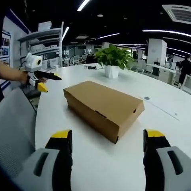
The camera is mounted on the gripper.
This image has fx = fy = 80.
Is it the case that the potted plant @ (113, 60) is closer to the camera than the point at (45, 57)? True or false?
true
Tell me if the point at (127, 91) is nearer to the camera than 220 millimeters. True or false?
false
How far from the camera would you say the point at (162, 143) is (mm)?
approximately 53 millimeters
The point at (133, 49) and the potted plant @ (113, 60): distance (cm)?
approximately 597.9 centimeters
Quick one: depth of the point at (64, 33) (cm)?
approximately 379.2 centimeters
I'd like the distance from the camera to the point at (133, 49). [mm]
approximately 5103 millimeters
